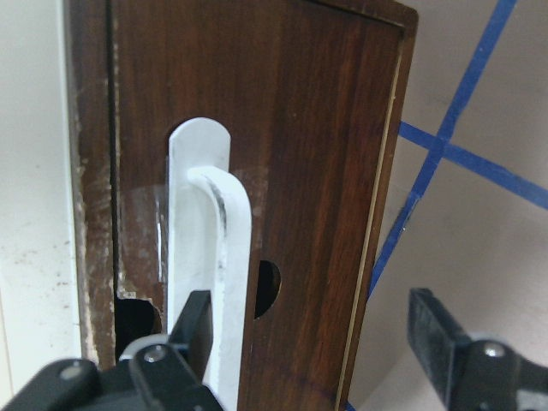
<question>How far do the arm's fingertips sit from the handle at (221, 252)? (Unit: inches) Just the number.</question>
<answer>1.6</answer>
